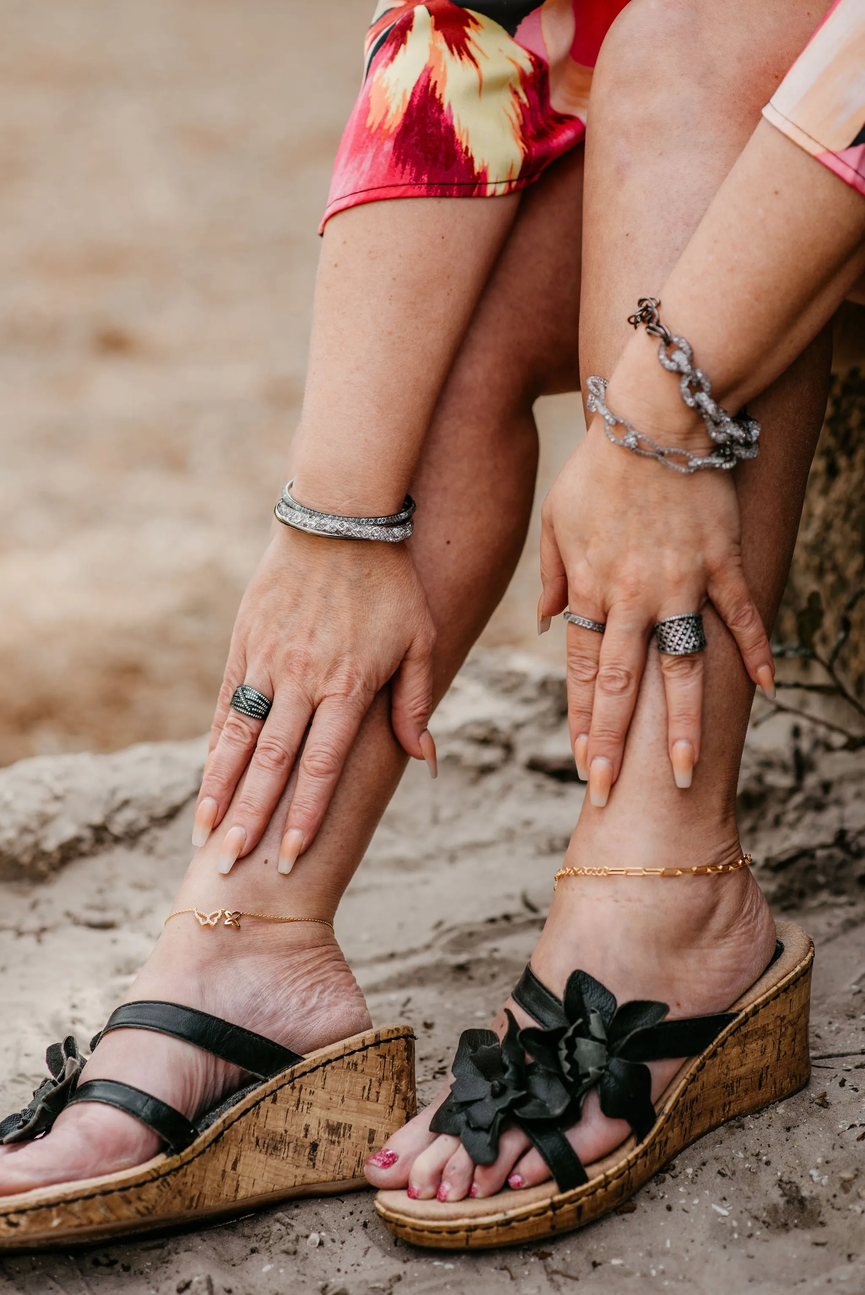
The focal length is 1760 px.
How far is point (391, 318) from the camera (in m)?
0.912
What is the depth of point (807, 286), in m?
0.809
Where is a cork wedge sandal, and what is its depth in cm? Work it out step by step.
Pixel: (621, 1078)
Opposite edges: (379, 1214), (807, 992)
Apparent size = √((807 - 379)² + (1214 - 992)²) = 482 px
Real size ≈ 22.6 cm
Distance = focal length · real size / apparent size = 1760 · 22.6 / 482 = 82.5 cm
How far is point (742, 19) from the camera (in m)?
0.863
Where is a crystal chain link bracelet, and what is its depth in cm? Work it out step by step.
Pixel: (693, 395)
Opposite edges: (628, 316), (730, 467)
Apparent size = √((730 - 628)² + (467 - 316)²) = 182 px
Real size ≈ 8.5 cm
Distance = focal length · real size / apparent size = 1760 · 8.5 / 182 = 82.2 cm
